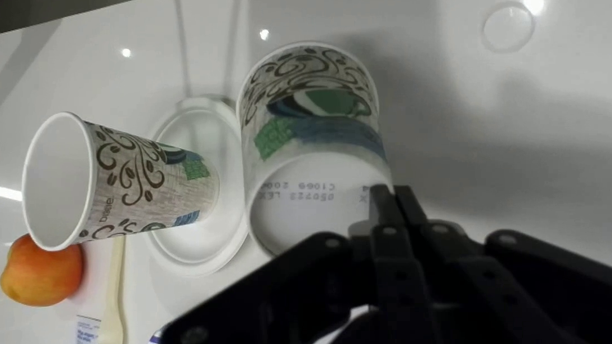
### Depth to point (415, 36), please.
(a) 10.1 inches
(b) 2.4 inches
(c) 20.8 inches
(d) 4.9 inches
(a)

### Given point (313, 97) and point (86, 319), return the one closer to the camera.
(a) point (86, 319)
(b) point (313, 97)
(b)

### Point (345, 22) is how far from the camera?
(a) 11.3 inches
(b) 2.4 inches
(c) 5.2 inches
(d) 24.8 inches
(a)

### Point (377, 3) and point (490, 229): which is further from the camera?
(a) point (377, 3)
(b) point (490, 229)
(a)

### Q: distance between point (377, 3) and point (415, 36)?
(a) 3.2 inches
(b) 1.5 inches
(b)

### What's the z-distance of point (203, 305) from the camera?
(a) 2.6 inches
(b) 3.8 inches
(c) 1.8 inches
(b)

